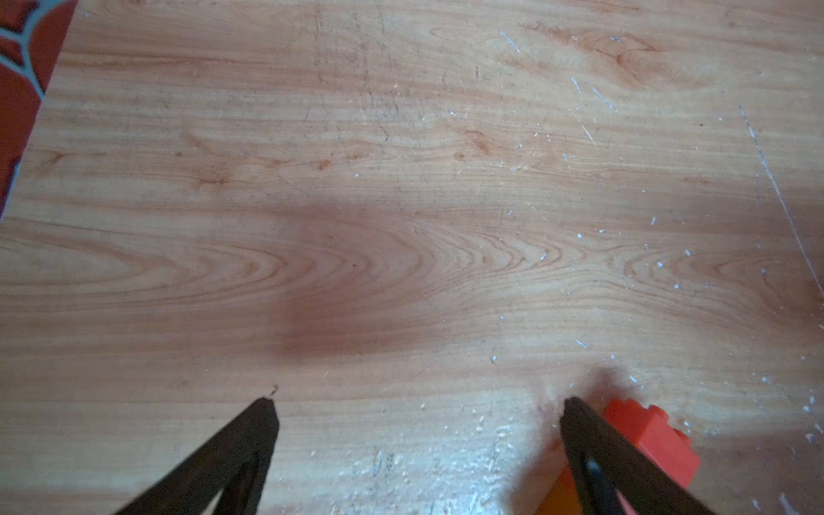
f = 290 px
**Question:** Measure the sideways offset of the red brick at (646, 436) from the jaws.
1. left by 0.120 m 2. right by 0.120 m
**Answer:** 2.

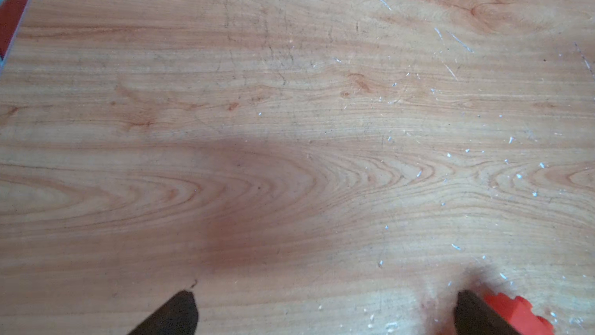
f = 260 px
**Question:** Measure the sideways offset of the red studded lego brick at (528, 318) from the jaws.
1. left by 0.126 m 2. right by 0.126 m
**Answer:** 2.

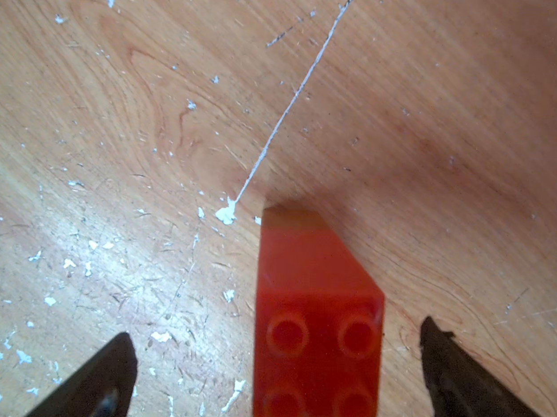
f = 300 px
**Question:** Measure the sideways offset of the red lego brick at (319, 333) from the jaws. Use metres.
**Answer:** Right by 0.009 m.

